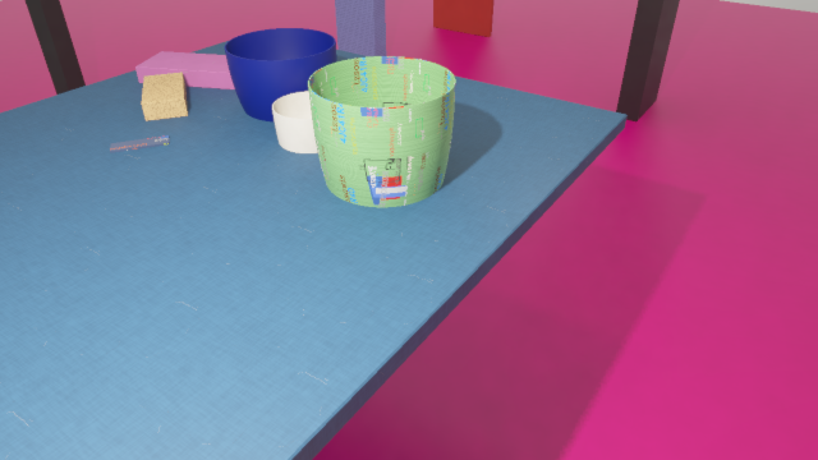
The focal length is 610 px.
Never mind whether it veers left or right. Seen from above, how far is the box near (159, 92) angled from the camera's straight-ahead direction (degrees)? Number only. 18
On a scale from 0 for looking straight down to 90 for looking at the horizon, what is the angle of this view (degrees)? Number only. 56
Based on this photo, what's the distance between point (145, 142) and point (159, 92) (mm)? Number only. 151
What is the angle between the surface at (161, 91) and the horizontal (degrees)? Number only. 0
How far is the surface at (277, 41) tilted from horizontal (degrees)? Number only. 88
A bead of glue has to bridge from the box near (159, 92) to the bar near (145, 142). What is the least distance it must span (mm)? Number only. 85
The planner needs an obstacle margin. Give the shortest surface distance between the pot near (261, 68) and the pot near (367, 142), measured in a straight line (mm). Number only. 146
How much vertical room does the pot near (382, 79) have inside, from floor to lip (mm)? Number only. 149
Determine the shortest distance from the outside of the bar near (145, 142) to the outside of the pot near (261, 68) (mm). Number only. 142
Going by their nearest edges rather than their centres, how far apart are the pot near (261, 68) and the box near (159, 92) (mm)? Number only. 90
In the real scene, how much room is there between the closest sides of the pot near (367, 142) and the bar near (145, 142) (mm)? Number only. 287
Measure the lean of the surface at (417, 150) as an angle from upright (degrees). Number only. 3
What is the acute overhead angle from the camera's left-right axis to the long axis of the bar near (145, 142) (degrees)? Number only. 20
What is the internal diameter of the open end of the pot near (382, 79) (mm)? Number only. 200
